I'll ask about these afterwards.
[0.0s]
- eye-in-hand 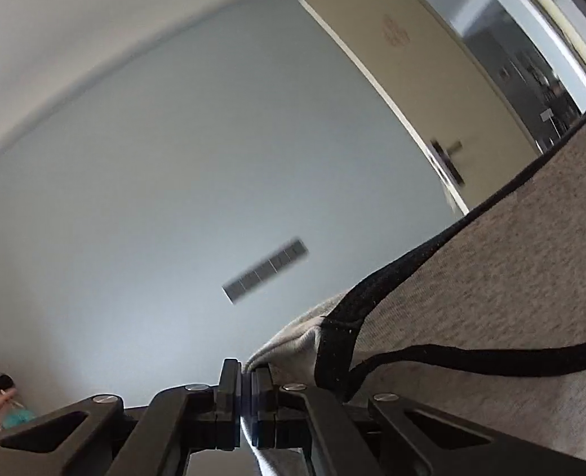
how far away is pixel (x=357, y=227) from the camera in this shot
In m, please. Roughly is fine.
1.8 metres
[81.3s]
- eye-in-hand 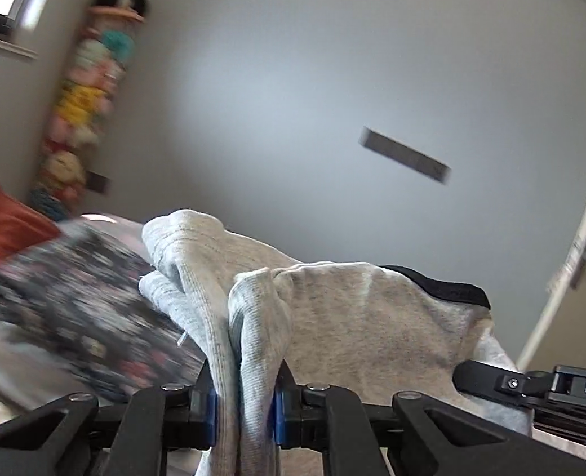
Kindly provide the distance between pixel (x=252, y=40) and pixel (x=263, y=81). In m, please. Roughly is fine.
0.2 metres
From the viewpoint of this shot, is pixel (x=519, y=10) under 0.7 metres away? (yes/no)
no
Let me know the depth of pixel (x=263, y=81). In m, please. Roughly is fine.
1.7 metres
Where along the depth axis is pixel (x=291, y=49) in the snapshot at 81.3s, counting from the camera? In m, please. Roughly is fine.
1.7 metres
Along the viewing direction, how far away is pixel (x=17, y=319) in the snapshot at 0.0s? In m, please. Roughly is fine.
1.7 metres
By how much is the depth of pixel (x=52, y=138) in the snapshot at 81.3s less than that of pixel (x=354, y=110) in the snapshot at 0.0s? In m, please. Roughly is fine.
0.3 metres
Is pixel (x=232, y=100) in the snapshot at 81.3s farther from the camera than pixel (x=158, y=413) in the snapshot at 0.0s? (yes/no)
yes
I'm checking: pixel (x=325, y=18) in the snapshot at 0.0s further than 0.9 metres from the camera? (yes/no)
yes
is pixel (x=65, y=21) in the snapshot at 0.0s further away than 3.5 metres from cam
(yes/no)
no
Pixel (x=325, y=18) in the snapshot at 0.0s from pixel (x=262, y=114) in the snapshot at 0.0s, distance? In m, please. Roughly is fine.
0.6 metres
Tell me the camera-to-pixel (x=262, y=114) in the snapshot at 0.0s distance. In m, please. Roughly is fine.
1.9 metres
